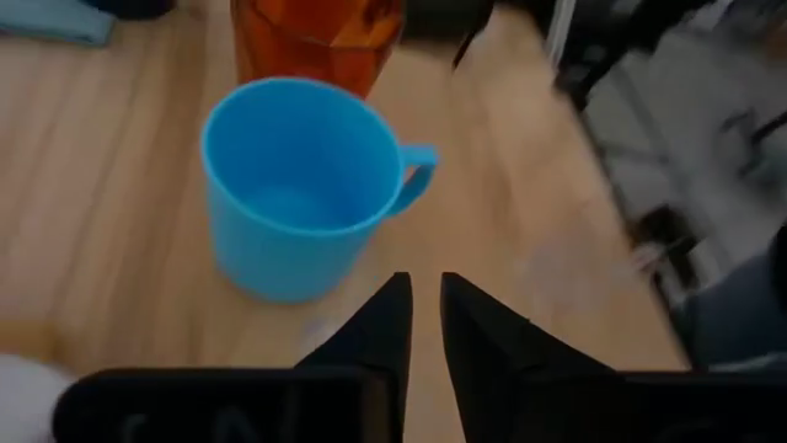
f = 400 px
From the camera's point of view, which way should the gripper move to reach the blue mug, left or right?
left

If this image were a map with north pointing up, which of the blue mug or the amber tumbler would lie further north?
the amber tumbler

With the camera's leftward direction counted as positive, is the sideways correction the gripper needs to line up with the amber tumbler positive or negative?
positive

